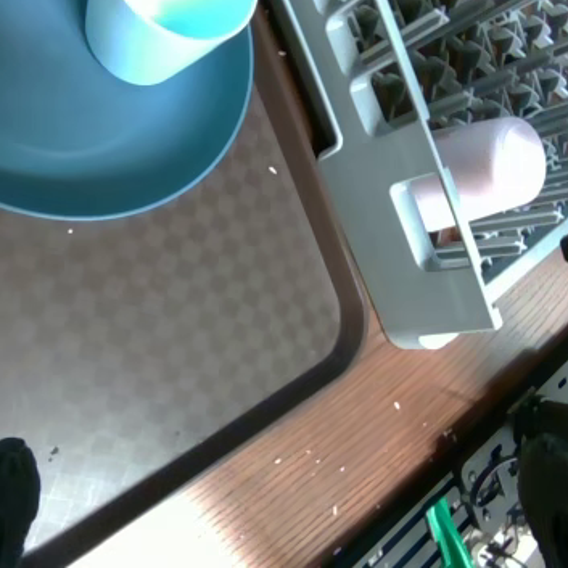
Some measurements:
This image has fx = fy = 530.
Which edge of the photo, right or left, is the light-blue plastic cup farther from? right
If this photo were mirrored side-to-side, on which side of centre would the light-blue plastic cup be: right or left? right
